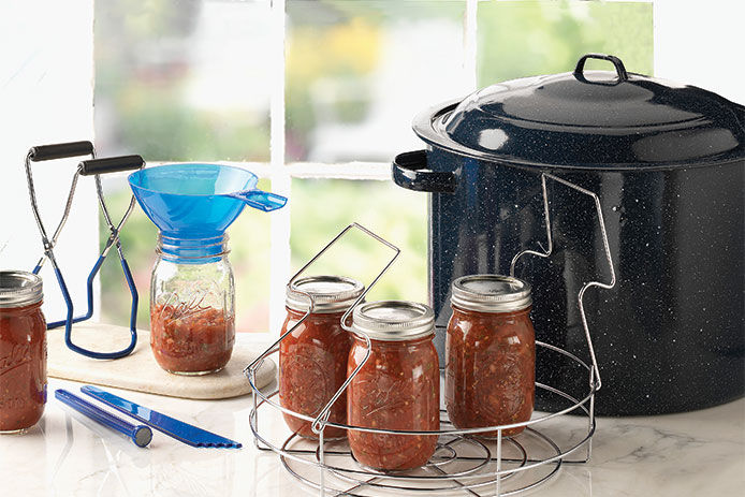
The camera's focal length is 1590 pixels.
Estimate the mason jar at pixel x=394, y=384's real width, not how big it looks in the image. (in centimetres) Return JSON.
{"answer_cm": 7.6}
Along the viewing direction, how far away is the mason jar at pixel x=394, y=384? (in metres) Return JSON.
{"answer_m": 1.345}
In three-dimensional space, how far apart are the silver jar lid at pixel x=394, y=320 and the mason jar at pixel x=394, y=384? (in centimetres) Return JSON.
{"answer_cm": 5.5}
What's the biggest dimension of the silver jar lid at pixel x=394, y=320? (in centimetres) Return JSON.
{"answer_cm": 6.9}
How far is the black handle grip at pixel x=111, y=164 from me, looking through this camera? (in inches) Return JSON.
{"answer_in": 62.6}
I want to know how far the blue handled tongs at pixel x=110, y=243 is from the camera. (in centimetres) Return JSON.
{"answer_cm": 164.7}
